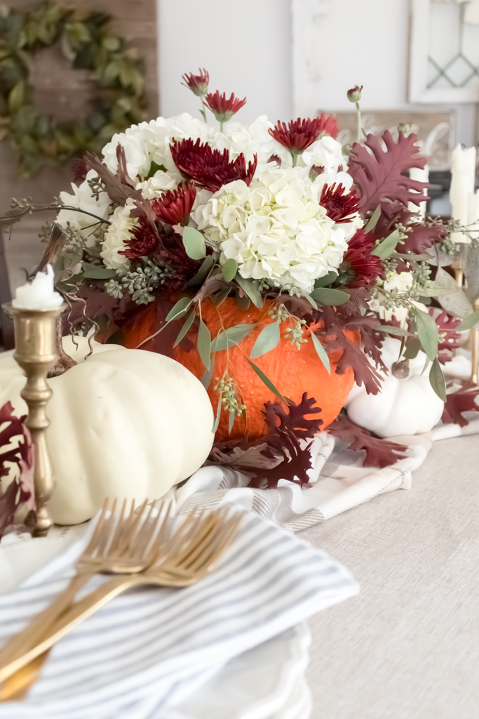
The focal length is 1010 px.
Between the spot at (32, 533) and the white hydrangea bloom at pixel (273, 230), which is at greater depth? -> The white hydrangea bloom at pixel (273, 230) lies farther out.
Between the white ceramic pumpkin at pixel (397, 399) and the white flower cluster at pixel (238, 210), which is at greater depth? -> The white ceramic pumpkin lies farther out.
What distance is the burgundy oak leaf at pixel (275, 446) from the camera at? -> It's 111.4 cm away.
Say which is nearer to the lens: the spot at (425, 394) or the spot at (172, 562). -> The spot at (172, 562) is the nearer one.
